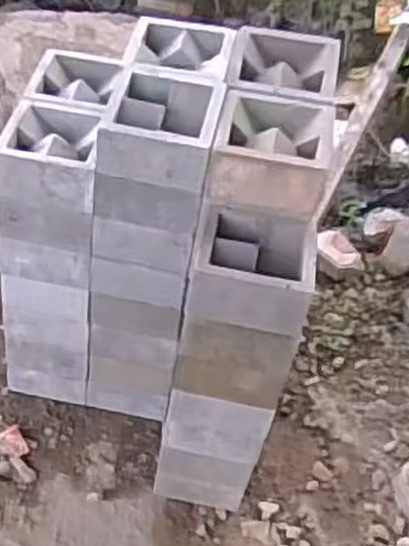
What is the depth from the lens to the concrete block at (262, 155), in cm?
143.6
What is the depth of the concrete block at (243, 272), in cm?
137.0
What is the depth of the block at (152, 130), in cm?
146.0
